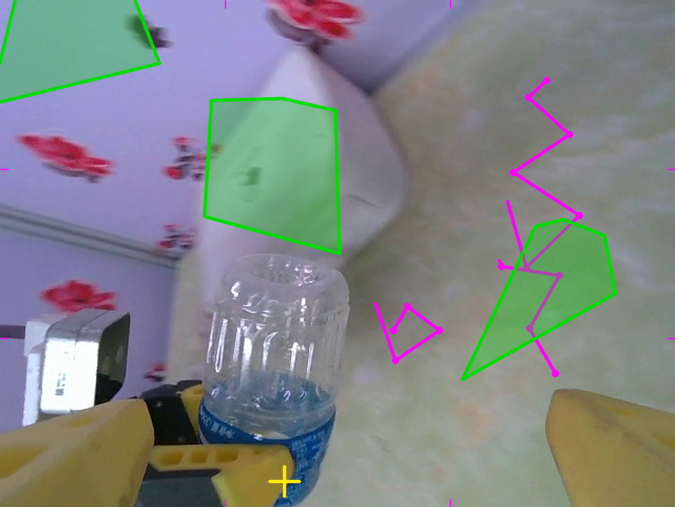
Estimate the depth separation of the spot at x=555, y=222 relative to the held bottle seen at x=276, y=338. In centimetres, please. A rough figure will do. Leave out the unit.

9

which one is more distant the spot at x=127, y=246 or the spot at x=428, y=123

spot at x=127, y=246

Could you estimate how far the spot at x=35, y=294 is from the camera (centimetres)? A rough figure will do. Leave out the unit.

69

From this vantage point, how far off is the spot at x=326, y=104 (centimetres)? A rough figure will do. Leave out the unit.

37

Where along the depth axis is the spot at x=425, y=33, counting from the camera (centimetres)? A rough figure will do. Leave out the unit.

44

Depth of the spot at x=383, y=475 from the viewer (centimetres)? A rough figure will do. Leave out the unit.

33

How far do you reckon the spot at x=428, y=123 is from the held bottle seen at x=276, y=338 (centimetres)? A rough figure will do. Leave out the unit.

29

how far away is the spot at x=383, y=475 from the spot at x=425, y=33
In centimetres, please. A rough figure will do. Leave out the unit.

44

